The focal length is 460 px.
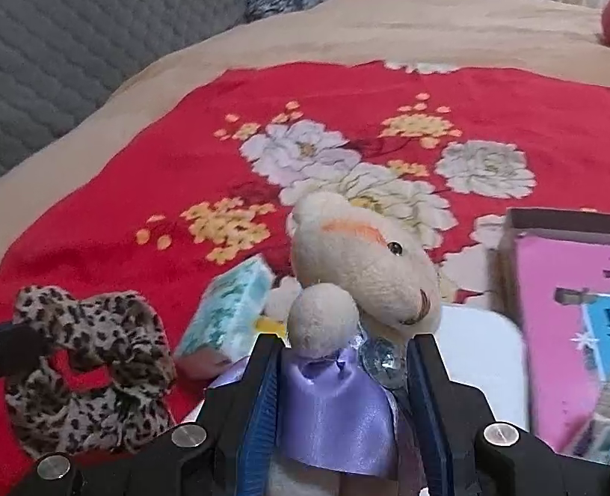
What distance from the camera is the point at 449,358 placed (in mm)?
193

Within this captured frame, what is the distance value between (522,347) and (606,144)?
41.8cm

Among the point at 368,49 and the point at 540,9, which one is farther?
the point at 540,9

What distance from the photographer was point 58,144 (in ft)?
2.144

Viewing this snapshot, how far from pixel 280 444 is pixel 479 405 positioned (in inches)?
1.79

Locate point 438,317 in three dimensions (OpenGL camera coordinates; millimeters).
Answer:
(38, -20, -128)

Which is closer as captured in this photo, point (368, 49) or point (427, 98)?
point (427, 98)

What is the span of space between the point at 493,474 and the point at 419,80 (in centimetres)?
66.4

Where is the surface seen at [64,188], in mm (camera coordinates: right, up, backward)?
(-303, 70, -520)

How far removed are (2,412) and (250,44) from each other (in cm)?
91.3

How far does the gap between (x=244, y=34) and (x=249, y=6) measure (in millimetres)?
371

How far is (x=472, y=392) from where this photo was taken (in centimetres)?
9.1

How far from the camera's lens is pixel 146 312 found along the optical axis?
20.0cm

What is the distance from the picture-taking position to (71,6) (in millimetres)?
710

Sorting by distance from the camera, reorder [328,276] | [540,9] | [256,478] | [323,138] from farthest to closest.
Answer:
[540,9] → [323,138] → [328,276] → [256,478]

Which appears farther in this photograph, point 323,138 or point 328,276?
point 323,138

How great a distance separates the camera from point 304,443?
97mm

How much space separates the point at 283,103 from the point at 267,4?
899 millimetres

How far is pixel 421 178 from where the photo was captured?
18.12 inches

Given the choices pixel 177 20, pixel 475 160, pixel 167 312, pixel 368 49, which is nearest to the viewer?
pixel 167 312

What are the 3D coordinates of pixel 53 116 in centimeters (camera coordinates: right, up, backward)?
(-44.9, 22.4, -70.5)

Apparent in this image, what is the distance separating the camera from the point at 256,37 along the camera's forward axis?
102.2 cm

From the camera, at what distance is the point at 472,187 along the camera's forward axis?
0.440 m
